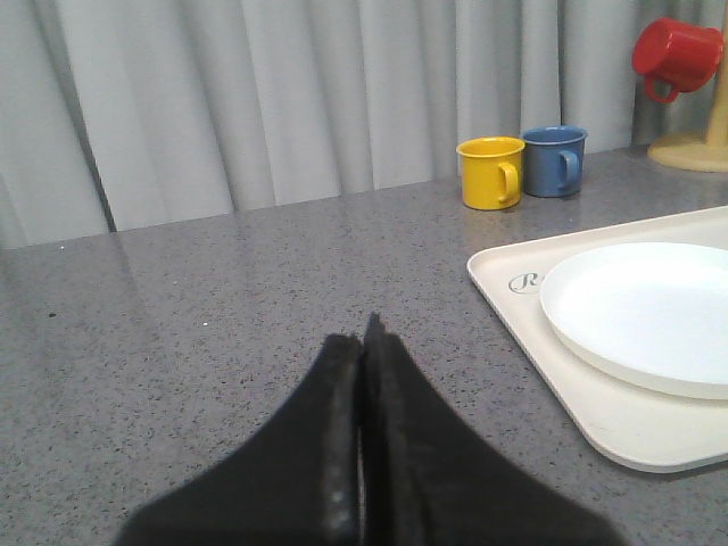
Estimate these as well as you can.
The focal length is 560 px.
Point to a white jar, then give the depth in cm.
I can't spot any white jar.
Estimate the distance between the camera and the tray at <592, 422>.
32.9 cm
